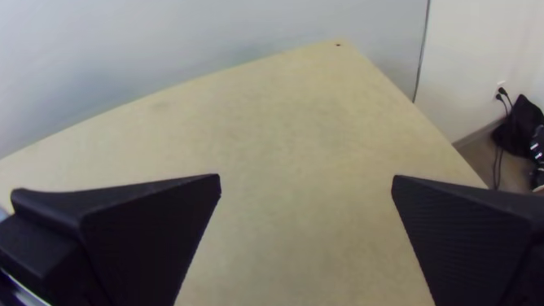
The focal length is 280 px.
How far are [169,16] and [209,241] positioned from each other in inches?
15.63

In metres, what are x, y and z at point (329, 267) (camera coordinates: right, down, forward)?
(0.044, 0.095, 0.212)

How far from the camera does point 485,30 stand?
63.3cm

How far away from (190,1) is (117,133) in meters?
0.259

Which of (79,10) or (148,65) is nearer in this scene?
(79,10)

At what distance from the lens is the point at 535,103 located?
100.8 cm

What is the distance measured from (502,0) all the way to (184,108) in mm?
940

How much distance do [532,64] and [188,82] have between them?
1455 mm

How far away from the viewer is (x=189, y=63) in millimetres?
519

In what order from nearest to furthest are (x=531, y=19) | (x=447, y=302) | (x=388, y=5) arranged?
(x=447, y=302) < (x=388, y=5) < (x=531, y=19)

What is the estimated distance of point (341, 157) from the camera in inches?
10.95

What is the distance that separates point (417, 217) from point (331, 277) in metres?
0.145

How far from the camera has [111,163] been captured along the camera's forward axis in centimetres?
32.9

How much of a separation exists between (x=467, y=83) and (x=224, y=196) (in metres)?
0.940

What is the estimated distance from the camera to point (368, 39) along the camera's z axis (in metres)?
0.580

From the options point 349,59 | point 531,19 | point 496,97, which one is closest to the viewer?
point 349,59

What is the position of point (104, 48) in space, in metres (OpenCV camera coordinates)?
(-0.330, -0.183, 0.442)

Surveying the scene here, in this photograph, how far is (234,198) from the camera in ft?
0.886

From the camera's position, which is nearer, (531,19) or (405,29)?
(405,29)

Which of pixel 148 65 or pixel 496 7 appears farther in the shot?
pixel 496 7

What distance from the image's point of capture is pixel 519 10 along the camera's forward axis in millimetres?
592

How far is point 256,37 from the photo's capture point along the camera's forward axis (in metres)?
0.517

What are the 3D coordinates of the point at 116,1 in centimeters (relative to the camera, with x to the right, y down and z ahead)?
(-28.8, -25.0, 38.6)
